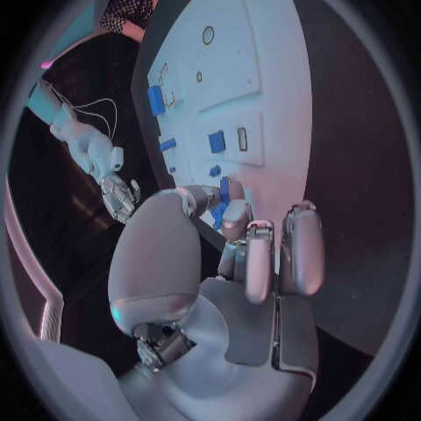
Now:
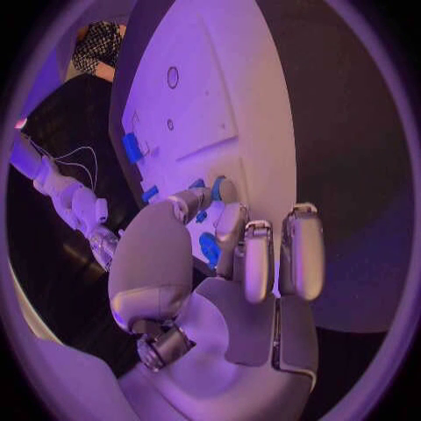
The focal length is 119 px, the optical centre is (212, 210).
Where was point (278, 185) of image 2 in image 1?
[293, 146]
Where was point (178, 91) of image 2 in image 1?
[211, 48]
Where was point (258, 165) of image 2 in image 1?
[277, 123]
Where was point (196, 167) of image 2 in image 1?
[217, 119]
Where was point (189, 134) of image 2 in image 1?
[216, 87]
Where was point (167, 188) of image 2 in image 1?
[185, 141]
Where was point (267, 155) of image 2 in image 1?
[287, 115]
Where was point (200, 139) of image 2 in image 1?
[226, 91]
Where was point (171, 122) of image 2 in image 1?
[200, 75]
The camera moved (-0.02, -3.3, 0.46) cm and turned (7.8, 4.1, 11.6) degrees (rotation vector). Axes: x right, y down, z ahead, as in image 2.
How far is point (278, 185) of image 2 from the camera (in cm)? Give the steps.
Same point in image 1: (293, 146)
Lens distortion: too large to triangulate
Depth ≈ 10.3 cm
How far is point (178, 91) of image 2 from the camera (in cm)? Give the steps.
Same point in image 1: (211, 48)
Lens distortion: too large to triangulate
Depth ≈ 10.8 cm
